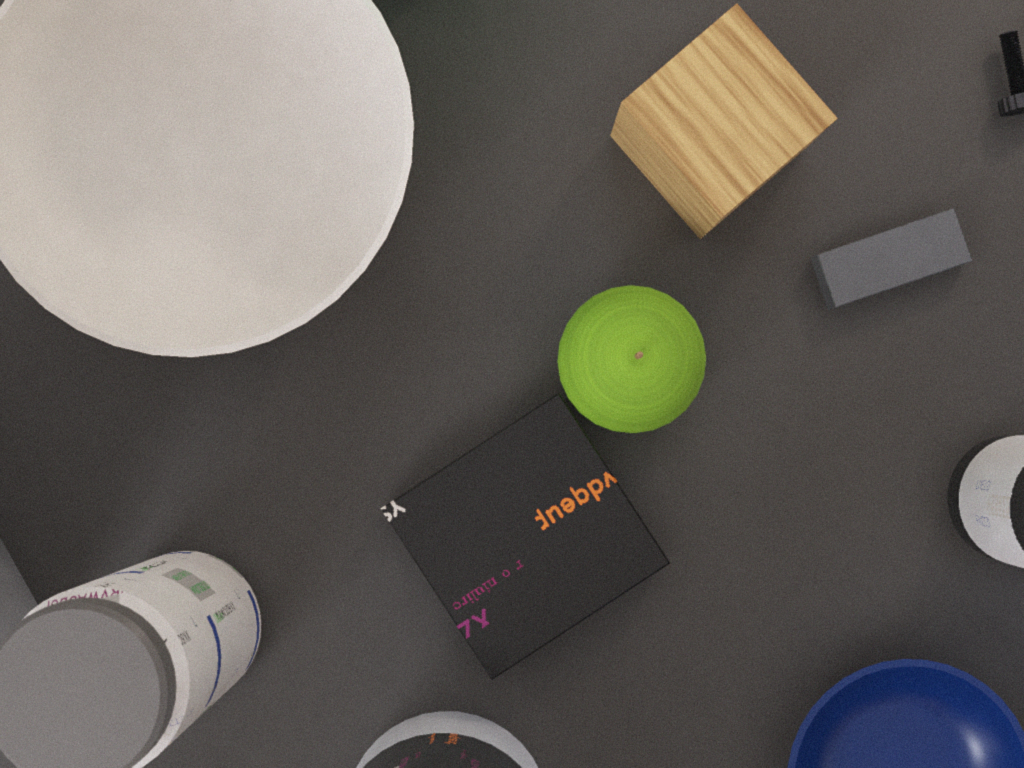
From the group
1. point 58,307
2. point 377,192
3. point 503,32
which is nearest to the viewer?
point 58,307

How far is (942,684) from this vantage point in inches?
21.80

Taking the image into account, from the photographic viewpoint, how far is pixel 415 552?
1.784ft

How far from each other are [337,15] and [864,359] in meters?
0.267

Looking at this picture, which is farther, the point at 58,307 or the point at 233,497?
the point at 233,497

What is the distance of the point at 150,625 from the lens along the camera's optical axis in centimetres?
43.3

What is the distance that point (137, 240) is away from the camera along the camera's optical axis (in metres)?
0.567

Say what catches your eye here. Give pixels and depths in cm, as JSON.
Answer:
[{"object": "block", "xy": [719, 121], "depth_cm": 51.6}, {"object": "bolt", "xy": [1013, 75], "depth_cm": 56.5}]

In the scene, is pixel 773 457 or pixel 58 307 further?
pixel 773 457

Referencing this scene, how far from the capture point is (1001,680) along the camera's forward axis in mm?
569

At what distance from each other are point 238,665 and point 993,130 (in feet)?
1.290

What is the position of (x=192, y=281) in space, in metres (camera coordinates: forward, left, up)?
(0.563, 0.137, 0.044)

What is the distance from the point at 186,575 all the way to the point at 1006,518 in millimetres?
315

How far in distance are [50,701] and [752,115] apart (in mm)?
332

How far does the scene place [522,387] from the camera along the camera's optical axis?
57.3cm

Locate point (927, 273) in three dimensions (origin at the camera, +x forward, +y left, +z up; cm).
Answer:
(56.0, -17.7, 4.7)

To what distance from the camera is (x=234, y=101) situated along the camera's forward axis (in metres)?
0.573

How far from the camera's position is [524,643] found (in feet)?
1.780
